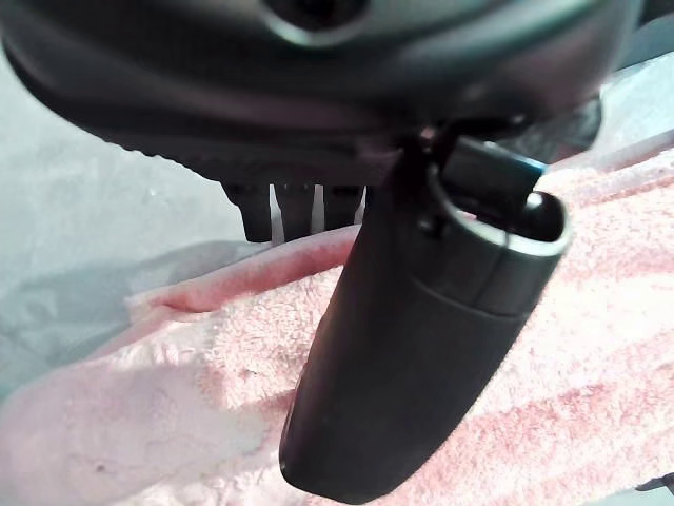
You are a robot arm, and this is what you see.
less depth (the point at column 298, row 90 vs the point at column 186, row 227): The point at column 298, row 90
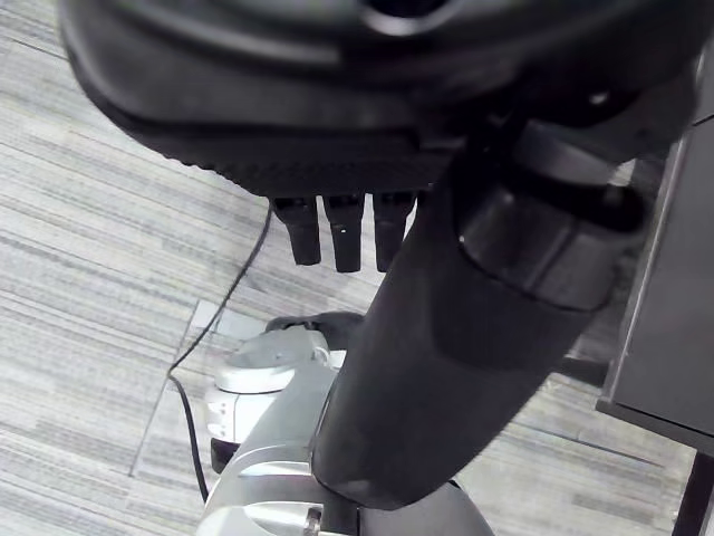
less depth (the point at column 608, row 21 vs the point at column 22, row 274): The point at column 608, row 21
